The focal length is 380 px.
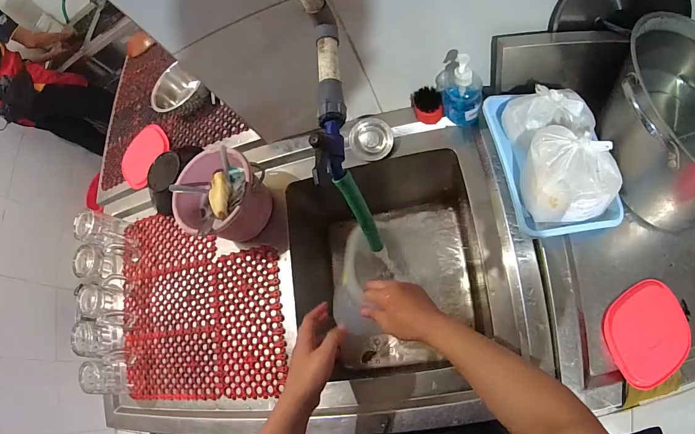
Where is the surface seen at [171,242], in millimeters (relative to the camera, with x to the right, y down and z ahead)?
(-409, 52, 822)

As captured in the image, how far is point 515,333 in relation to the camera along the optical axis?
22.59 inches

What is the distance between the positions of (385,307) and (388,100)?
40.8 cm

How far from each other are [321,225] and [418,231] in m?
0.246

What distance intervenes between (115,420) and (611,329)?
1.071 m

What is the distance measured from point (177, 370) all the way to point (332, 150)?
24.09 inches

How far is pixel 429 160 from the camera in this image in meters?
0.964

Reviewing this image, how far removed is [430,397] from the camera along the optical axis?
575 millimetres

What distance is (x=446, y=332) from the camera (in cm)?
49.4

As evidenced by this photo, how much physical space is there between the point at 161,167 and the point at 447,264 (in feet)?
2.394

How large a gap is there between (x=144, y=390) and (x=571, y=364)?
0.872 m

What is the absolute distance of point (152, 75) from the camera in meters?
1.070

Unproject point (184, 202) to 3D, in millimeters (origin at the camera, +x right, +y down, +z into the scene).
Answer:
(-312, -35, 690)

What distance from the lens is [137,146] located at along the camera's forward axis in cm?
94.5

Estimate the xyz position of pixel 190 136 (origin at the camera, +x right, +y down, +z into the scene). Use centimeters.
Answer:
(-39.9, -21.6, 91.1)

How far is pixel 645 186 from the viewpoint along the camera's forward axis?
49.7cm

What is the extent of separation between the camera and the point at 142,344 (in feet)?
2.478

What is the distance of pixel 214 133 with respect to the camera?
0.879m
